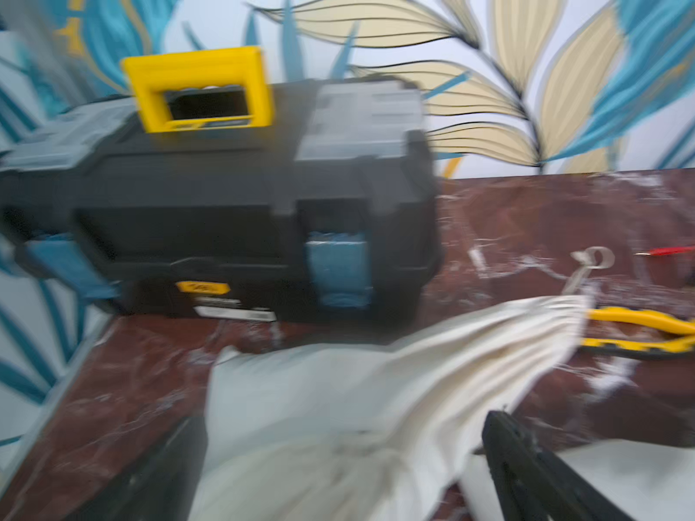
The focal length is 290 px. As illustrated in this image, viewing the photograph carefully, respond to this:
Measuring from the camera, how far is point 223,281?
27.2 cm

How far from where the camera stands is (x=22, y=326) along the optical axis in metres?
0.334

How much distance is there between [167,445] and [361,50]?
0.417m

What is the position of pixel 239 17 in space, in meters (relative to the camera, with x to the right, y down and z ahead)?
(-0.129, -0.271, 0.344)

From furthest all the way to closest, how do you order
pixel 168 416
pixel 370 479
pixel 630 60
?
pixel 630 60 → pixel 168 416 → pixel 370 479

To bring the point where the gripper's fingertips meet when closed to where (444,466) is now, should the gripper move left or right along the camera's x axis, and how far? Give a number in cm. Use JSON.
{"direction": "right", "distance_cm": 6.0}

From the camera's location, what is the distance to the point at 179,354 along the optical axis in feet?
1.073

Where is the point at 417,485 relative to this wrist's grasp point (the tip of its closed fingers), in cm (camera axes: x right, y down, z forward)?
(4.0, 6.7, 6.8)

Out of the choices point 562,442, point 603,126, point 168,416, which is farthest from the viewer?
point 603,126

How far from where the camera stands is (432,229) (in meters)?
0.223

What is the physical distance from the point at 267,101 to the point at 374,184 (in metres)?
0.133

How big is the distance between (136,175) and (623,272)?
1.657 feet

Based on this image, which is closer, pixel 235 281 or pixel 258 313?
pixel 235 281

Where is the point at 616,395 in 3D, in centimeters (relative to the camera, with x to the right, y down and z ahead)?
(24.1, 11.4, 26.6)

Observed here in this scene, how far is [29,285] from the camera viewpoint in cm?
34.2

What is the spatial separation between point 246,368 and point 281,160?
15.6cm

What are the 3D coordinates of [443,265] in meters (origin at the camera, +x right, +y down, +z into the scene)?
(0.121, 0.006, 0.372)

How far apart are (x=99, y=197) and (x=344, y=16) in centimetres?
31.6

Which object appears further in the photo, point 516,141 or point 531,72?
point 516,141

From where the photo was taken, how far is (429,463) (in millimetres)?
174

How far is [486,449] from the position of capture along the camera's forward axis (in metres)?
0.095

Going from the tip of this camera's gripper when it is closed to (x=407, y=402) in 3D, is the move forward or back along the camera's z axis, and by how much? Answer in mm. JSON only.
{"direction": "forward", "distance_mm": 85}

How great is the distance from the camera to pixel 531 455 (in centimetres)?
7.4

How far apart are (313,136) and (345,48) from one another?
0.207m

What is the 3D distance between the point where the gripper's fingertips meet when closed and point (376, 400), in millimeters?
101

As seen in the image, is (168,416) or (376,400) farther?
(168,416)

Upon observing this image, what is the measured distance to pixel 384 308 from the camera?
0.282 m
